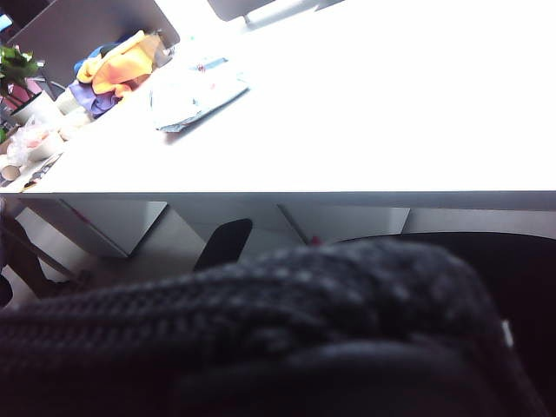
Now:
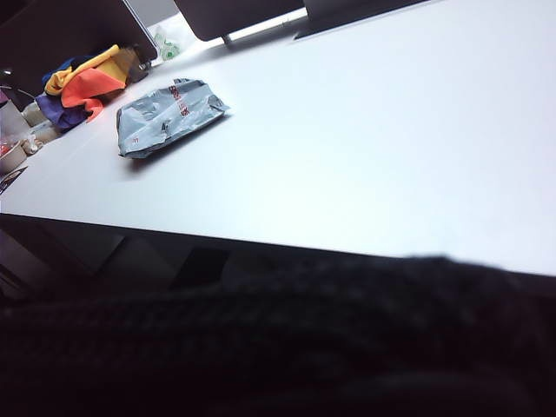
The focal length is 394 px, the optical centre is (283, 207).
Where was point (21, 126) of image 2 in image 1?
[55, 115]
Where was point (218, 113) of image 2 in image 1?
[244, 85]
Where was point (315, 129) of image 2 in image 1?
[338, 91]
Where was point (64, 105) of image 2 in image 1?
[96, 92]
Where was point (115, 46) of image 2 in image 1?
[141, 32]
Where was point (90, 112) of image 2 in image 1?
[120, 97]
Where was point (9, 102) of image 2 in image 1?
[43, 92]
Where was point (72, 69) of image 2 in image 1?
[101, 56]
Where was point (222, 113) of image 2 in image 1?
[247, 85]
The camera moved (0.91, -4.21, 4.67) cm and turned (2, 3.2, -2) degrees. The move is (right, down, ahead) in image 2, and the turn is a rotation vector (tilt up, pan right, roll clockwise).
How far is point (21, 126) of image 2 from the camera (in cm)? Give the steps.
In image 1: (55, 115)
Lens distortion: small
With the camera's turn undone = (55, 115) rotated by (-2, -3.2, 2) degrees = (30, 118)
Parallax in x = 30 - 21 = 9 px, too small to triangulate
Depth by eye ≈ 159.5 cm
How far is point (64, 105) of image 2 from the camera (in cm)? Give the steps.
In image 1: (96, 92)
Lens distortion: small
With the camera's turn undone = (96, 92) rotated by (-2, -3.2, 2) degrees = (74, 97)
Parallax in x = 74 - 64 = 10 px
Pixels from centre = 74 - 283 = -209 px
Depth = (focal length × move right - pixels from centre × move ahead) / parallax = (394 × 0.91 - (-209) × 4.67) / 10 = (358.54 - (-976.03)) / 10 = 1334.57 / 10 = 133.5 cm
